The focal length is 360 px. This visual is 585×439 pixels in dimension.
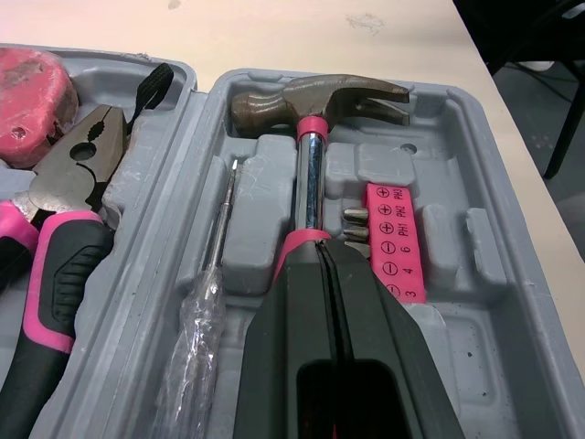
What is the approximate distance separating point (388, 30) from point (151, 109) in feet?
0.525

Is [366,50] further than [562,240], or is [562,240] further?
[366,50]

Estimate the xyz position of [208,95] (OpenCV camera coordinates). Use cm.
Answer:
(-3.6, -5.3, 15.4)

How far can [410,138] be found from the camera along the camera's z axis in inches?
6.27

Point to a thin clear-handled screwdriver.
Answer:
[215, 266]

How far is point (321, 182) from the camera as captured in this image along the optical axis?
0.432ft

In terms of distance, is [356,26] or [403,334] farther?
[356,26]

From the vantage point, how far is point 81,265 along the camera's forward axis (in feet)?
0.349

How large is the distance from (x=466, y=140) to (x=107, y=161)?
0.144m

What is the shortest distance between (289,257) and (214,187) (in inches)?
2.04

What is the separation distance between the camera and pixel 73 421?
8.3 cm

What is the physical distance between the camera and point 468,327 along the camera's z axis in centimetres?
11.3

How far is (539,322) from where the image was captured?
10.0 centimetres

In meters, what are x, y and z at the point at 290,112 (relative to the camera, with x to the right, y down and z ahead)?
(-0.001, -0.045, 0.150)

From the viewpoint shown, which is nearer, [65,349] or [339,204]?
[65,349]

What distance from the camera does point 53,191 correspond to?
0.122m

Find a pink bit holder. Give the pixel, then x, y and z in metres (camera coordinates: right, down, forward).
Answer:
(395,239), at (0.034, 0.007, 0.117)

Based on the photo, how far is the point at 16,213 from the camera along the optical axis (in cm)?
11.1

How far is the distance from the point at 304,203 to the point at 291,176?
0.59 inches

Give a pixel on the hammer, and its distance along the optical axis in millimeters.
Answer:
(314,100), 148 millimeters
